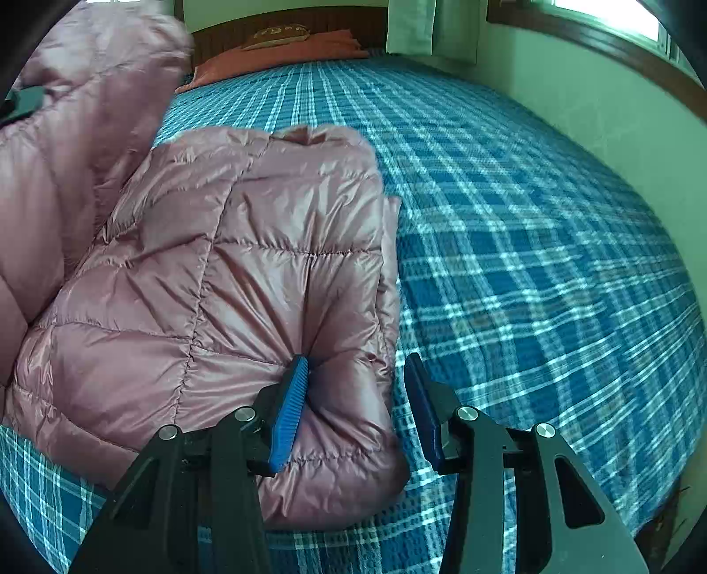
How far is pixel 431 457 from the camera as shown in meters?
0.068

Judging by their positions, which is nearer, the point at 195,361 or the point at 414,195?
the point at 195,361

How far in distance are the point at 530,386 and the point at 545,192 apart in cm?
24.3

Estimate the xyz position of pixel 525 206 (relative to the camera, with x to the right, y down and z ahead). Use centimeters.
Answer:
(16.5, -9.0, 22.3)

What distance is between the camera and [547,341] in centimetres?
14.2

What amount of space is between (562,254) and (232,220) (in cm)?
25.2

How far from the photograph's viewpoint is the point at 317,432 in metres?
0.093

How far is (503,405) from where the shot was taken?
123 millimetres

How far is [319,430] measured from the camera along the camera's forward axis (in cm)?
9.3

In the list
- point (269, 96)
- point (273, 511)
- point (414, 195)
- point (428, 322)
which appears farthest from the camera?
point (269, 96)

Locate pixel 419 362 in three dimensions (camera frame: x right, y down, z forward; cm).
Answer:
(2.4, 2.7, 10.7)

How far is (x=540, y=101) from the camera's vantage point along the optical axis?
47.1 centimetres

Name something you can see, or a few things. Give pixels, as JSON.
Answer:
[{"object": "green wall", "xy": [596, 110]}, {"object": "jacket", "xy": [264, 264]}, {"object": "orange pillow", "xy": [283, 53]}]

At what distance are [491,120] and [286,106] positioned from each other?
1.312 ft

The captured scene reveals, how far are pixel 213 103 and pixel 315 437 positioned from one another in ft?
2.815

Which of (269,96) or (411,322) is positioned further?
(269,96)

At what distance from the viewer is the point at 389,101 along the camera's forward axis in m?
0.417

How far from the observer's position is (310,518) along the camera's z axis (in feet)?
0.246
